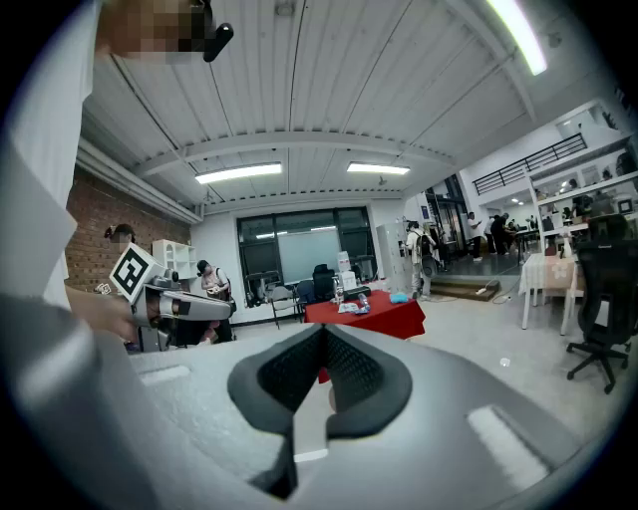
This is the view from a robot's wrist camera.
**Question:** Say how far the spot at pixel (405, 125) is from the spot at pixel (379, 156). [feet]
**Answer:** 2.6 feet

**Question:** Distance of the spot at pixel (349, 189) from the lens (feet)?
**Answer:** 12.2 feet

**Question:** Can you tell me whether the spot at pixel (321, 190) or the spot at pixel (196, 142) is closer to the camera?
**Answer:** the spot at pixel (196, 142)

